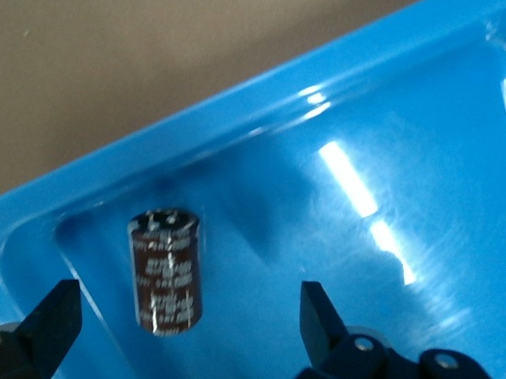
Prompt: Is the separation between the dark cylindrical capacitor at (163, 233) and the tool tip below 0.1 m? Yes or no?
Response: yes

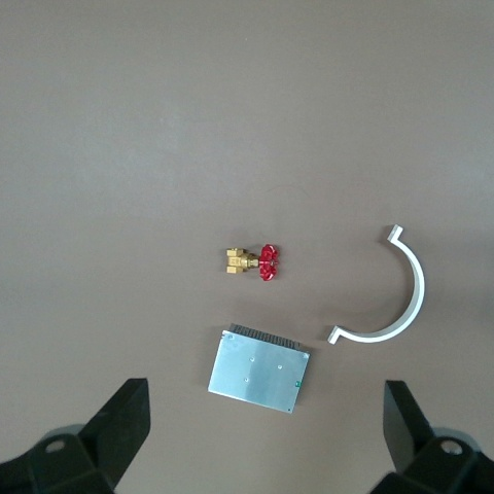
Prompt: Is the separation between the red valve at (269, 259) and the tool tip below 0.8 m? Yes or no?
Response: yes

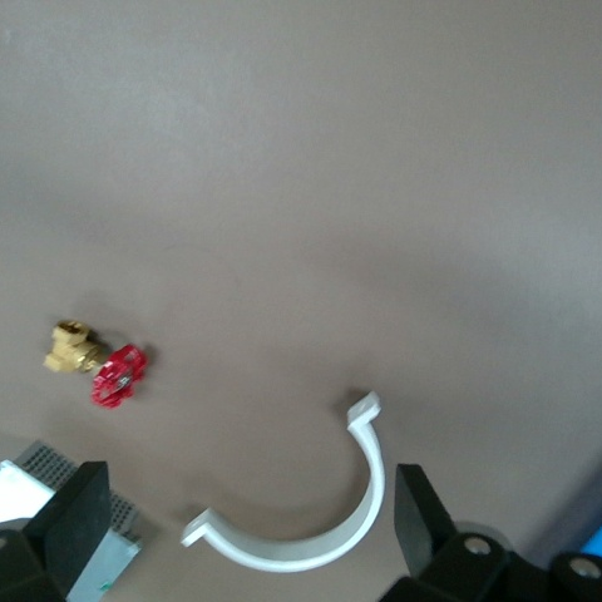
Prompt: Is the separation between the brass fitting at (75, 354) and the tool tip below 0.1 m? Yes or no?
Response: no

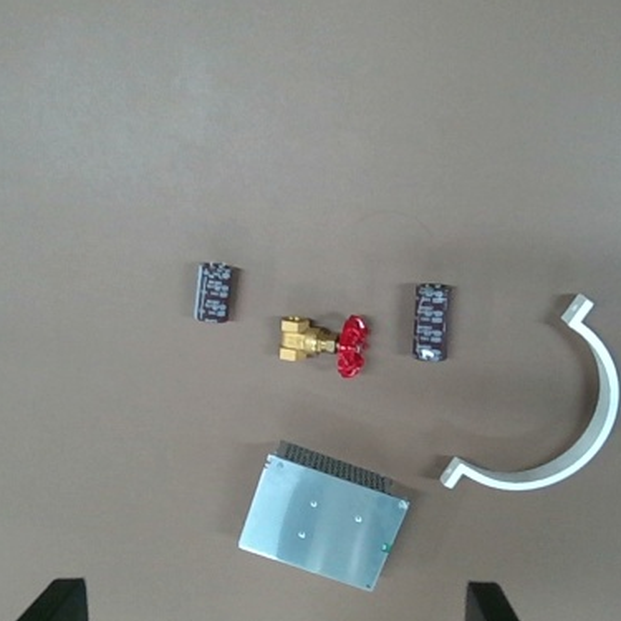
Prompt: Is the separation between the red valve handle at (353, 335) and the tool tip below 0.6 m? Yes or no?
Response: yes

